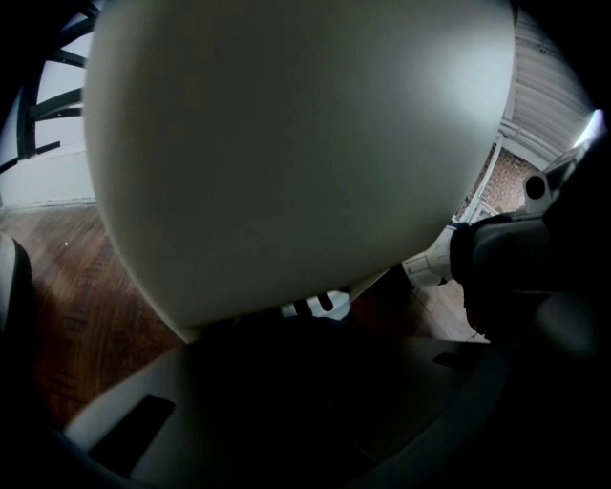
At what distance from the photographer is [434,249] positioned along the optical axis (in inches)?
5.81
